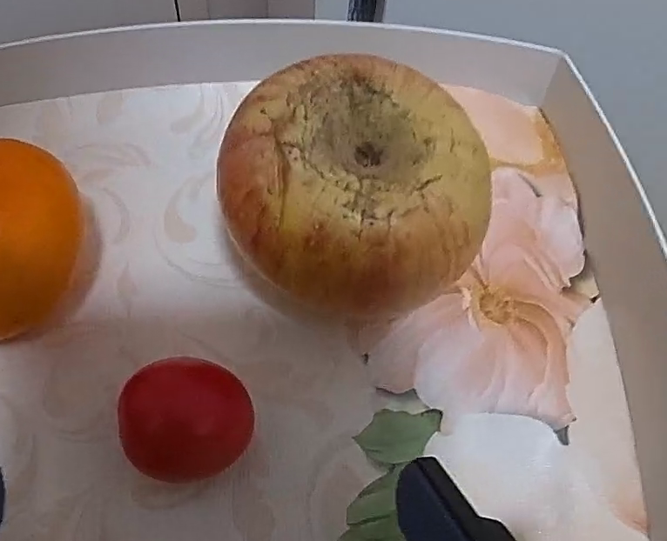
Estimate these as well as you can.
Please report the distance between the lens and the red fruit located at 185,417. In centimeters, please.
About 11.4 centimeters.
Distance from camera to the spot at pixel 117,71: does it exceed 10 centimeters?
Yes
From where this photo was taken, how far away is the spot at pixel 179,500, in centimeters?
It's about 12.5 centimeters away.
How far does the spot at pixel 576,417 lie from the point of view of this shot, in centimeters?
14.8 centimeters or so.
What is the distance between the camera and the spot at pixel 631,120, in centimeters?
Somewhere near 33.1 centimeters.
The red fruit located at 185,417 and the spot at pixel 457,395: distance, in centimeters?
7.9 centimeters or so.
